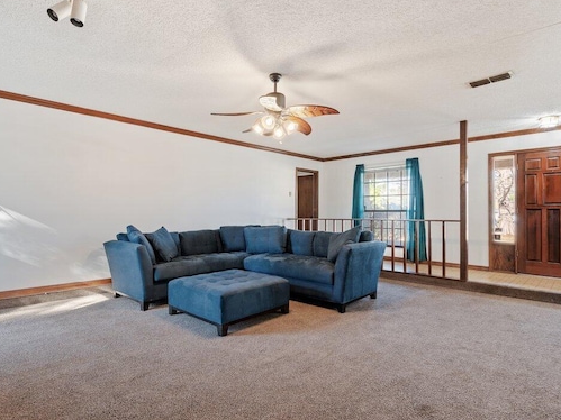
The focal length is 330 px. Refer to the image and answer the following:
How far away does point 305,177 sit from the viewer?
8318mm

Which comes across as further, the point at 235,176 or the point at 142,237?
the point at 235,176

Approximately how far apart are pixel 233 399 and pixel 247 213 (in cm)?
471

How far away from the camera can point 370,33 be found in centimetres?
249

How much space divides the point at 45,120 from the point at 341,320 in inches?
166

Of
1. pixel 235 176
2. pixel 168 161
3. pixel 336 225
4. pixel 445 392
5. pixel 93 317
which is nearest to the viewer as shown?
pixel 445 392

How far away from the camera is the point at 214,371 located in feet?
7.20

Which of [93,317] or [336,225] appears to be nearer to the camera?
[93,317]

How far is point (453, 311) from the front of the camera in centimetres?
359

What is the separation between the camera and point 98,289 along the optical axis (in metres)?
4.31

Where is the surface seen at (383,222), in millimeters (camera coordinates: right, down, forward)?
(2201, 279, 7013)

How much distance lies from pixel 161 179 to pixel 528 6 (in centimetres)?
464

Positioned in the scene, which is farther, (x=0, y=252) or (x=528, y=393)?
(x=0, y=252)

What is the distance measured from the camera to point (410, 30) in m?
2.47

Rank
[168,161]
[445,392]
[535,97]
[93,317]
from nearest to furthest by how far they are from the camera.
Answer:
1. [445,392]
2. [93,317]
3. [535,97]
4. [168,161]

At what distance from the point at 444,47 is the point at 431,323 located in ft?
8.18

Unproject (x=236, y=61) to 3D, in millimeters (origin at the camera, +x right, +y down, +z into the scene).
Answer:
(-399, -1344, 2942)

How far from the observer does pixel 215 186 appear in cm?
587

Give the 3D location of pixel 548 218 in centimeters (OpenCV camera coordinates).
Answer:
(419, 13, 521)

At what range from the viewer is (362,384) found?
2036mm

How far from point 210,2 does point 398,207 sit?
575cm

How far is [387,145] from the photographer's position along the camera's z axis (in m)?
6.66

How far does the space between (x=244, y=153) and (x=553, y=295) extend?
5154mm
